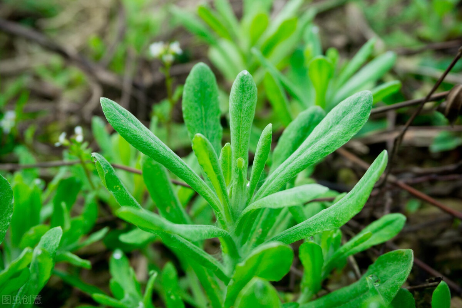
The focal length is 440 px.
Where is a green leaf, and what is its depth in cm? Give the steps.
Position in the image: (156, 150)
Endpoints: (101, 101), (229, 218)
Span in the image = sqrt((229 - 101)^2 + (218 - 101)^2) = 173 px
True span: about 4.8 cm
Depth = focal length * true span / span in the image = 440 * 4.8 / 173 = 12.2 cm
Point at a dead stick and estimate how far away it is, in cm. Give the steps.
Position in the image: (409, 103)
Endpoints: (370, 112), (448, 93)
Span in the image = sqrt((448 - 370)^2 + (112 - 93)^2) = 80 px
True span: about 3.0 cm
Depth = focal length * true span / span in the image = 440 * 3.0 / 80 = 16.5 cm
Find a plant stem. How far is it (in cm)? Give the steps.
Position in the image: (170, 99)
Endpoints: (168, 63), (169, 143)
Span in the image = sqrt((169 - 168)^2 + (143 - 63)^2) = 80 px
True span: about 3.7 cm
Depth = focal length * true span / span in the image = 440 * 3.7 / 80 = 20.4 cm
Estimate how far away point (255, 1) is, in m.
0.25
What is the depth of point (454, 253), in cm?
18.2
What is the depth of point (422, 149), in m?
0.23
